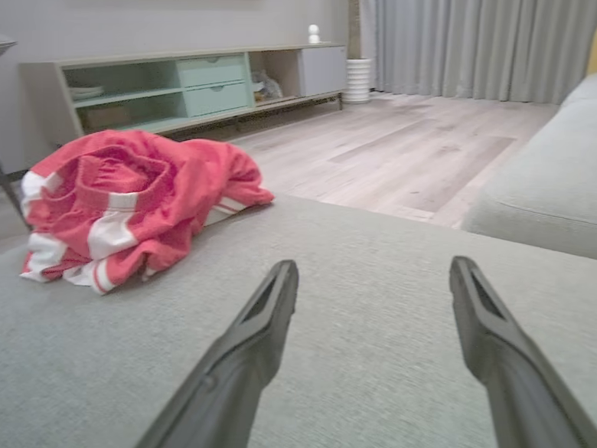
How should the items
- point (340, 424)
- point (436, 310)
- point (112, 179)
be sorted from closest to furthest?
1. point (340, 424)
2. point (436, 310)
3. point (112, 179)

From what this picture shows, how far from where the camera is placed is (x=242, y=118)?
301.7 centimetres

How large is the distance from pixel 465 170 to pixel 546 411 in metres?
1.77

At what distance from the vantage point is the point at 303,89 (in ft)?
9.19

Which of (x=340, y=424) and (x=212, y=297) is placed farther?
(x=212, y=297)

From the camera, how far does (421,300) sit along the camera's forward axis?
0.27 m

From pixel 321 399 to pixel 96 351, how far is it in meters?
0.17

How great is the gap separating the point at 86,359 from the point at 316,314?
158 mm

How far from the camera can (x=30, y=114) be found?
200.9cm

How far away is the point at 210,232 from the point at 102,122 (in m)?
1.99

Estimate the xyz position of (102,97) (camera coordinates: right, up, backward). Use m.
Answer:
(-0.925, 0.602, -2.007)

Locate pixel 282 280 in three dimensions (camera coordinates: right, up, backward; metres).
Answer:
(-0.004, -0.015, -0.100)

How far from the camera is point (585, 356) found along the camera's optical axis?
0.20 meters

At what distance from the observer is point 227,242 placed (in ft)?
1.33

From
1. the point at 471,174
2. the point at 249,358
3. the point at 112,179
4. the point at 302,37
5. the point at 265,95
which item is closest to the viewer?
the point at 249,358

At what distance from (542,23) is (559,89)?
0.56m

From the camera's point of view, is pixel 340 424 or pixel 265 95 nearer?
pixel 340 424

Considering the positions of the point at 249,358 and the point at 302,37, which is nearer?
the point at 249,358

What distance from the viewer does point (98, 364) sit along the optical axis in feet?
0.90

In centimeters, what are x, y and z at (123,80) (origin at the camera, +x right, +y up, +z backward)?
(-91.8, 76.6, -222.6)

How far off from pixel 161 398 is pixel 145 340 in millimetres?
60

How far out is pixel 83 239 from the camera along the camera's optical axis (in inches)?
13.68

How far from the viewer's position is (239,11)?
8.805 feet
